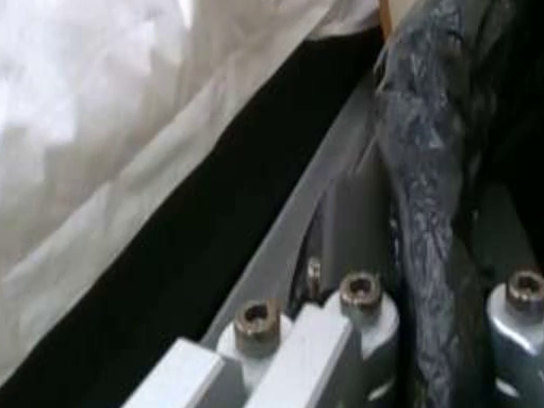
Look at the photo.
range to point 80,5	0.35 metres
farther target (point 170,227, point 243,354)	point 170,227
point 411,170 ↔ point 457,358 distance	0.03 metres
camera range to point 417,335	0.09 metres
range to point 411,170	0.10 metres
